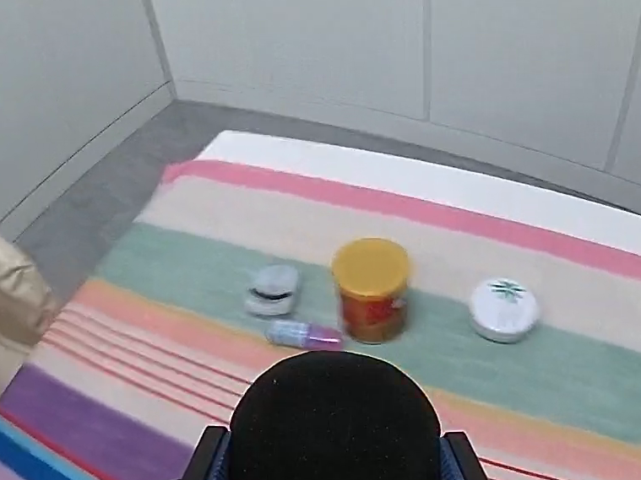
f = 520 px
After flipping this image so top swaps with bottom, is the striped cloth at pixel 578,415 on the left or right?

right

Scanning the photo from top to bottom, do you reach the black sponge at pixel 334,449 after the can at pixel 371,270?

yes

